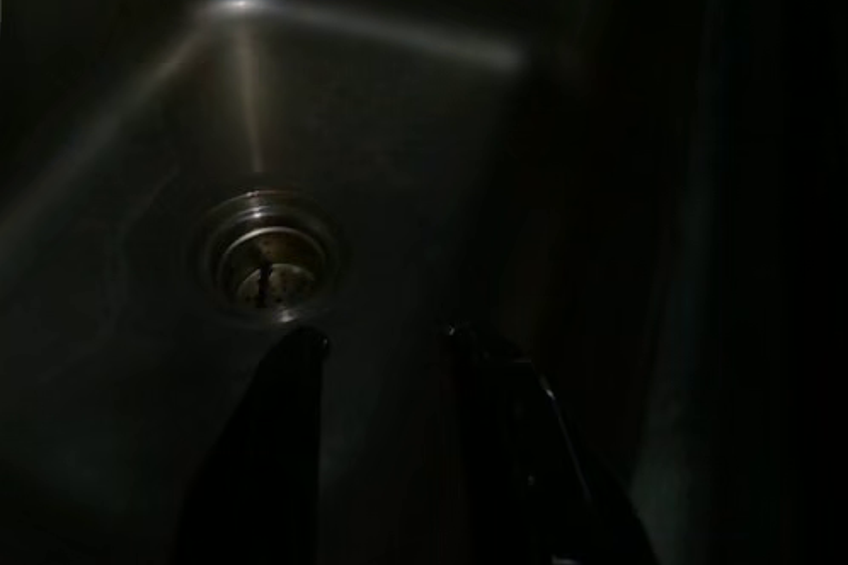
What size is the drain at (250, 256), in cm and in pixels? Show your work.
Real size ≈ 8.7 cm
Edges: (196, 256), (339, 256)
Apparent size = 339 - 196 = 143 px
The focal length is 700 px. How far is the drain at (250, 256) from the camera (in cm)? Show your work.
Distance from the camera = focal length · real size / apparent size = 700 · 8.7 / 143 = 42.6 cm
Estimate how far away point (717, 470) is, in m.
0.129
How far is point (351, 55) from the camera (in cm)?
52.8
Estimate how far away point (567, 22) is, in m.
0.471
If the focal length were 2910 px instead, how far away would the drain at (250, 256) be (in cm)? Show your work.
Distance from the camera = focal length · real size / apparent size = 2910 · 8.7 / 143 = 177.0 cm
